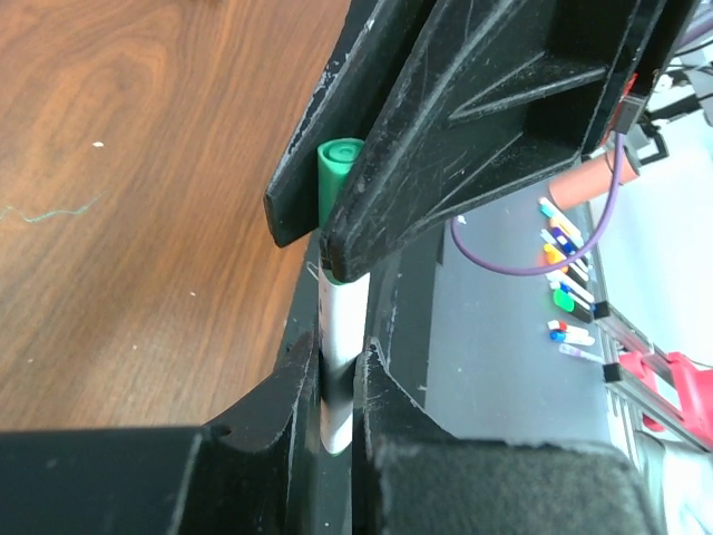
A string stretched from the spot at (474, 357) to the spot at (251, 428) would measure 41.4 cm.
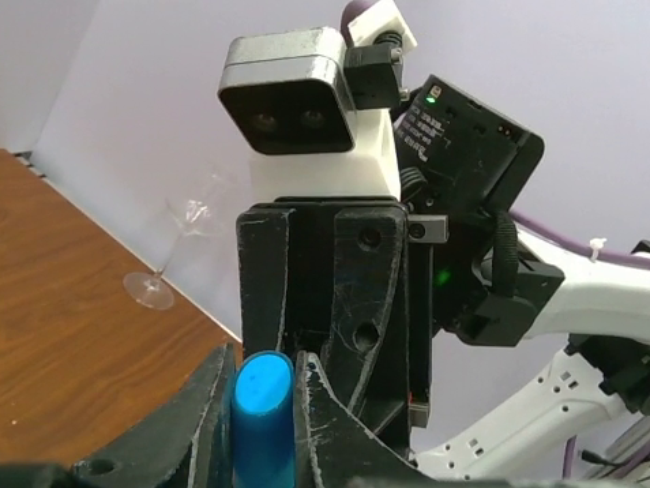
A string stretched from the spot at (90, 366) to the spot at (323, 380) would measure 52.8 cm.
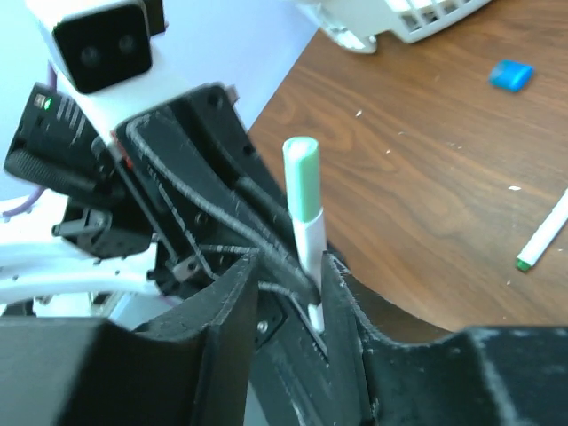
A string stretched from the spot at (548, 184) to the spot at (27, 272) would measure 52.9 cm.
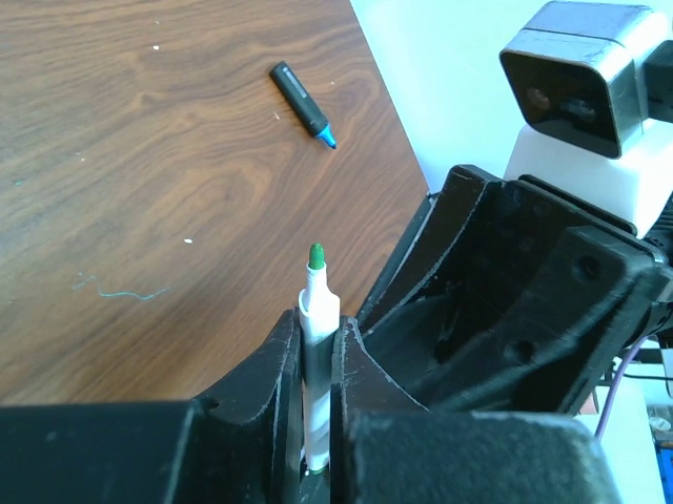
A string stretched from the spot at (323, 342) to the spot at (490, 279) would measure 7.8 cm.
